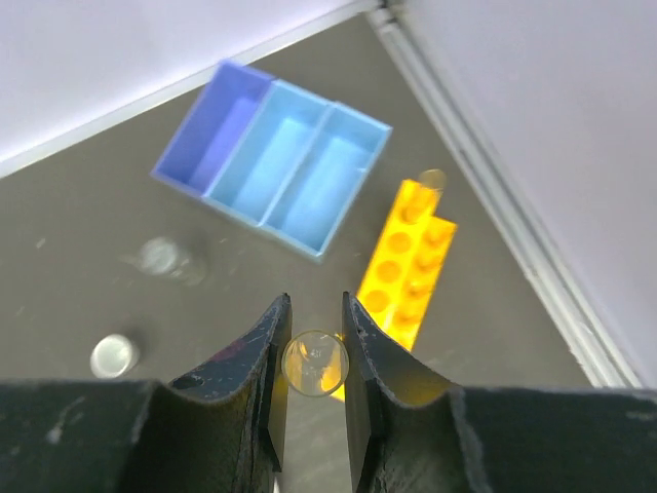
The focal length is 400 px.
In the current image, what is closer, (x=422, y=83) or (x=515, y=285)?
(x=515, y=285)

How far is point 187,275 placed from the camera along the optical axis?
486mm

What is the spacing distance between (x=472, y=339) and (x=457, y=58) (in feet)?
1.20

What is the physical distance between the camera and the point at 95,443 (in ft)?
0.10

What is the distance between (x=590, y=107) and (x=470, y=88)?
19.8 cm

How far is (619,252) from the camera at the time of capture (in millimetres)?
425

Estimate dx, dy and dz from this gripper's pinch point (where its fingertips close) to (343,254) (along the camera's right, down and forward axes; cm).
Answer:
(2.2, -1.5, 35.4)

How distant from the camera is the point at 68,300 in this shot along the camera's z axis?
20.25 inches

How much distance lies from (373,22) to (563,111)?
0.31 metres

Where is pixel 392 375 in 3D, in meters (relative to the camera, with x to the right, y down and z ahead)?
(0.013, 0.025, 0.079)

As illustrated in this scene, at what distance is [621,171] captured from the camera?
37.0 cm

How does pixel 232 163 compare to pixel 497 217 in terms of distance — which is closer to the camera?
pixel 232 163

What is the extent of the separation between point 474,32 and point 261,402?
527 millimetres

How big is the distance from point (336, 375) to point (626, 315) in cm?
49.6

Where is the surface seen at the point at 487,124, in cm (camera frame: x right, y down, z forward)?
(21.7, -17.1, 54.7)

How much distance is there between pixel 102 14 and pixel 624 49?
1.707 feet

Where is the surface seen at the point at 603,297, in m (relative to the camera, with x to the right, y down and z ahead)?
(0.338, 0.058, 0.490)

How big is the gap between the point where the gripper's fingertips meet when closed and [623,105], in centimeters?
34.6

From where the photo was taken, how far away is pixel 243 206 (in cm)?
52.1

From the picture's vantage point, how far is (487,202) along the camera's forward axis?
511 millimetres

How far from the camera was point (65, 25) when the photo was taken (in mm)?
445

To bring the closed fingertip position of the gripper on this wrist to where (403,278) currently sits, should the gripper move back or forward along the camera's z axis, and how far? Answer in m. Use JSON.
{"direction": "forward", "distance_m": 0.251}

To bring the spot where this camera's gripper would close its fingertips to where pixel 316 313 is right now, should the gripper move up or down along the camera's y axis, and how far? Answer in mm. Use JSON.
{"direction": "down", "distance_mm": 57}

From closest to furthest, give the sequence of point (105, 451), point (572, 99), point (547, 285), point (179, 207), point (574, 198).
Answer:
point (105, 451) → point (572, 99) → point (574, 198) → point (547, 285) → point (179, 207)

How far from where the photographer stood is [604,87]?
34.5cm

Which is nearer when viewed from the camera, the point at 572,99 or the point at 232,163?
the point at 572,99

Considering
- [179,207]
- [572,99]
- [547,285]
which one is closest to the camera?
[572,99]
